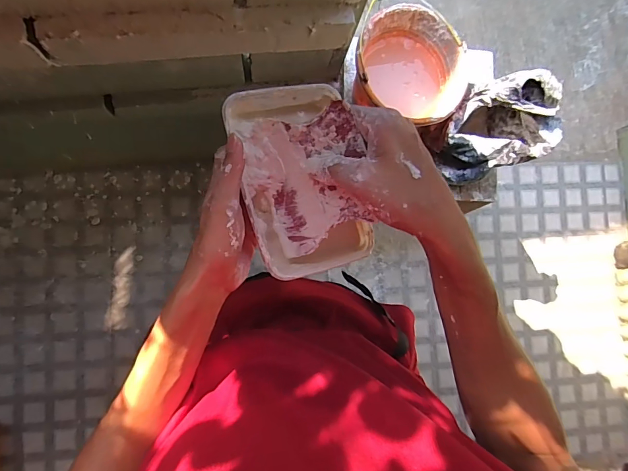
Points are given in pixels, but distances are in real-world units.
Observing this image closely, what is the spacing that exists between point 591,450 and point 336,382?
1812 mm

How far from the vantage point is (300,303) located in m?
0.44

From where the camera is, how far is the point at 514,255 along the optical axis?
159.7 cm

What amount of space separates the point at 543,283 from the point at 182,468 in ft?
5.58

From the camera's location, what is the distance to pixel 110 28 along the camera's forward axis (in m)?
0.61

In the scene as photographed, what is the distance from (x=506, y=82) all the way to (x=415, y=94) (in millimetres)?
203

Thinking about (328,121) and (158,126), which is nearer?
(328,121)

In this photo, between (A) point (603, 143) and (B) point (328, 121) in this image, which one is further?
(A) point (603, 143)

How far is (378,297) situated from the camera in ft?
4.96

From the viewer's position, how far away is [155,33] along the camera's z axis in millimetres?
624

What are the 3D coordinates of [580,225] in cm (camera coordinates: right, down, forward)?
(112.0, -3.9, 164.7)

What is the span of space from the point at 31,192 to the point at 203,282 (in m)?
1.40

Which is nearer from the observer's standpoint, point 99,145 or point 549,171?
point 99,145

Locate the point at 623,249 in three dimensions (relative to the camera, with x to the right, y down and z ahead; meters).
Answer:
(1.257, 0.058, 1.596)

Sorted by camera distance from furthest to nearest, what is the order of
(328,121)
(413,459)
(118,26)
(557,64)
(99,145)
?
(557,64) > (99,145) > (118,26) > (328,121) > (413,459)

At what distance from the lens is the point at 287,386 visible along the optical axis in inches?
12.97

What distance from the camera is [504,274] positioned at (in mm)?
1605

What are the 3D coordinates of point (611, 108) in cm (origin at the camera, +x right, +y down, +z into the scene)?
(122.8, -52.4, 162.0)

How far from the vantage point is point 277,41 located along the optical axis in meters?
0.68

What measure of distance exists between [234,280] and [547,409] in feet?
0.95

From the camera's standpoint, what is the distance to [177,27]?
2.047ft

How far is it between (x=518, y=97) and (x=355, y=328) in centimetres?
70.2

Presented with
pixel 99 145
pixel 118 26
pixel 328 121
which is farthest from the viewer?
pixel 99 145
